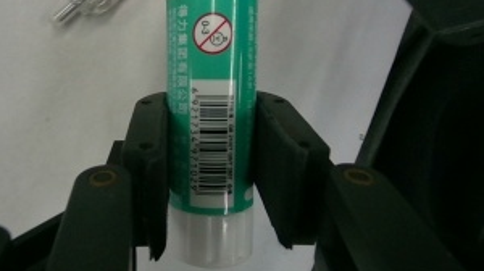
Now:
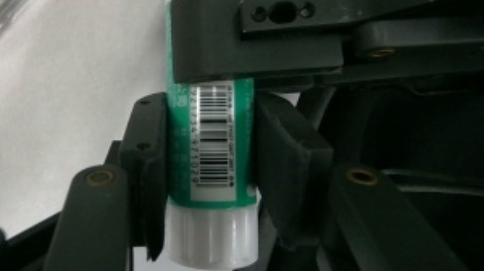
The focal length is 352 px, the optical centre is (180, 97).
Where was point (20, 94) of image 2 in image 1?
[132, 62]
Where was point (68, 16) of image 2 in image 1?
out of view
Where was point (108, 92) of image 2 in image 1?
hidden
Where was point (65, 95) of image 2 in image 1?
hidden
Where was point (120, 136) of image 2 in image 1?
hidden
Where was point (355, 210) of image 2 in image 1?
on the gripper
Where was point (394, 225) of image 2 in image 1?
on the gripper
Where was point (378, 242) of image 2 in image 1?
on the gripper
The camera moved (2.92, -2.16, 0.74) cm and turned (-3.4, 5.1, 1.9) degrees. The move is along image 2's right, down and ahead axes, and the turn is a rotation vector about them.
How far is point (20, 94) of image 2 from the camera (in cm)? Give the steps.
Match in image 1: (132, 62)
Lens distortion: small
With the camera's turn undone = (132, 62) rotated by (3.4, -5.1, -1.9) degrees = (98, 42)
Shift in x = 98 - 20 = 78 px
Pixels from centre = 98 - 180 = -82 px
Depth = (focal length * move right - pixels from centre * move ahead) / shift = (352 * 2.92 - (-82) * 0.74) / 78 = (1027.84 - (-60.68)) / 78 = 1088.52 / 78 = 14.0 cm
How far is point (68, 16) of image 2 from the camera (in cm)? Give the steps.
Match in image 1: out of view, so can't triangulate
Depth by eye ~ 14.1 cm
